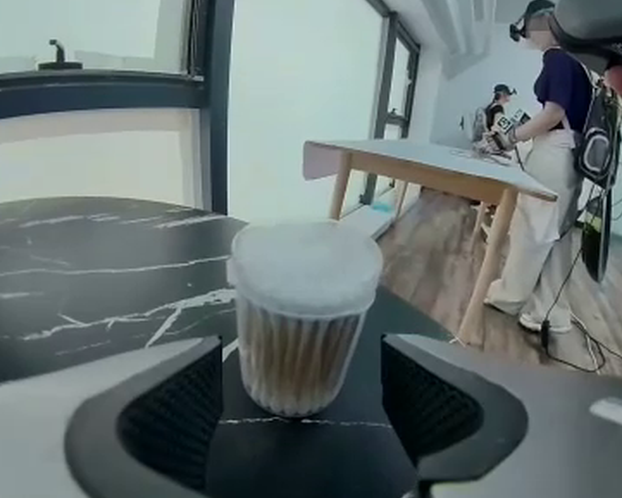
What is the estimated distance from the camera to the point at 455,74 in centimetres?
279.7

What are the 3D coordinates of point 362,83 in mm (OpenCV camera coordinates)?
(394, -1217, 1667)

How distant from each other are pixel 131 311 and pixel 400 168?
2.547ft

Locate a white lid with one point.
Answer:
[302, 262]

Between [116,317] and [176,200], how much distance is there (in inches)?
33.29

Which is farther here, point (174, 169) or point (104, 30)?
point (174, 169)

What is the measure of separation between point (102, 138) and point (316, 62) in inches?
43.56

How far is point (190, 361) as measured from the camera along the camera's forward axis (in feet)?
0.29

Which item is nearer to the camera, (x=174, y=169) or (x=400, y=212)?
(x=174, y=169)

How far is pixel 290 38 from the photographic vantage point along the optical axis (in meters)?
0.96

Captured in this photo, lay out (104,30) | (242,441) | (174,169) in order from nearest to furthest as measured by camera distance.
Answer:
(242,441) < (104,30) < (174,169)

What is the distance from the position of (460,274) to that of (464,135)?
2.48 meters

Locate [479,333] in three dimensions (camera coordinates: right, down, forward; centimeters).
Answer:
(79.5, 41.9, 110.8)

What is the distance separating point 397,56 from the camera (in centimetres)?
199.0

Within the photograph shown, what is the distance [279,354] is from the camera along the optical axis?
90mm

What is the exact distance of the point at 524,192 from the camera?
566mm

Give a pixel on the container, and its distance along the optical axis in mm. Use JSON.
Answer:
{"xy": [302, 348], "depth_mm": 87}

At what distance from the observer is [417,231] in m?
2.17

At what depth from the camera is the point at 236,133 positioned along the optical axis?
3.117 ft
